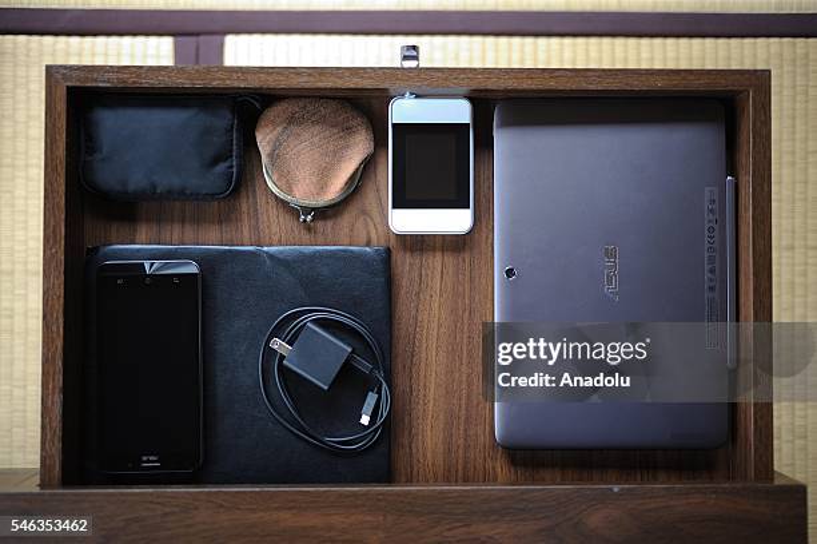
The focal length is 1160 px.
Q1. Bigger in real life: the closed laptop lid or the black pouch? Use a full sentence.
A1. When the closed laptop lid is compared to the black pouch, the one with the greater longest dimension is the closed laptop lid.

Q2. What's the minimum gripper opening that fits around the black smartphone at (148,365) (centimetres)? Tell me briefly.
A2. For the black smartphone at (148,365), the width is 7.7 centimeters.

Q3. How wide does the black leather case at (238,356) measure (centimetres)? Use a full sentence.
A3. Measured across, the black leather case at (238,356) comes to 22.8 centimeters.

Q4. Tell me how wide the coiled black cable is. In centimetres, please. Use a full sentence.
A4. A grasp on the coiled black cable requires a jaw opening of about 9.6 centimeters.

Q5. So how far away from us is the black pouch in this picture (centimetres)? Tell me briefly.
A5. The depth of the black pouch is 87.0 centimeters.

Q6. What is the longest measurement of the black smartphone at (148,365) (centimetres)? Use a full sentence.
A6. Tip to tip, the black smartphone at (148,365) measures about 15.5 centimeters.

